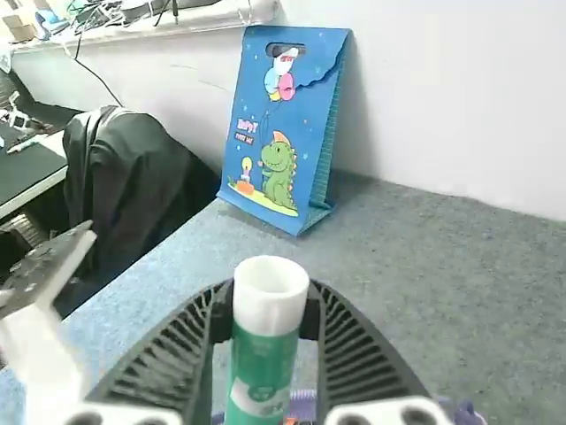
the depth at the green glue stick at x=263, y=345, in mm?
Approximately 114 millimeters.

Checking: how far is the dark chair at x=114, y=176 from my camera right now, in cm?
Approximately 75.9 centimeters.

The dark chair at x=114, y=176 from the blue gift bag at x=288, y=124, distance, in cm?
Approximately 39.8 centimeters.

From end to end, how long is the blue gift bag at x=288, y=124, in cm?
Approximately 26.8 centimeters.

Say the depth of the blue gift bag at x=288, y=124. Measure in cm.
Approximately 54.5 centimeters.

